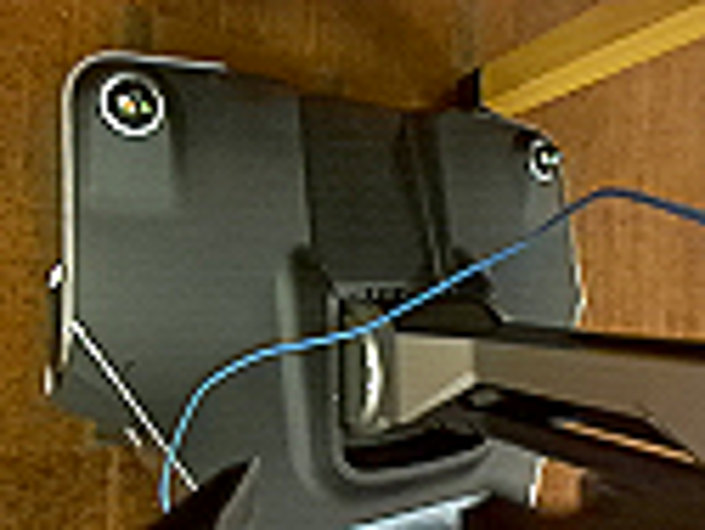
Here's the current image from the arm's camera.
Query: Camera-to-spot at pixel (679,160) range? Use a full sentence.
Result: The spot at pixel (679,160) has a depth from the camera of 1.470m.
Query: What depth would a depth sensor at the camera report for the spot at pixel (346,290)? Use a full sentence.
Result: The photo places the spot at pixel (346,290) at a depth of 0.567m.
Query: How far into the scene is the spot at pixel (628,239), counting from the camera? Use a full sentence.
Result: The z-distance from the camera to the spot at pixel (628,239) is 1.333m.
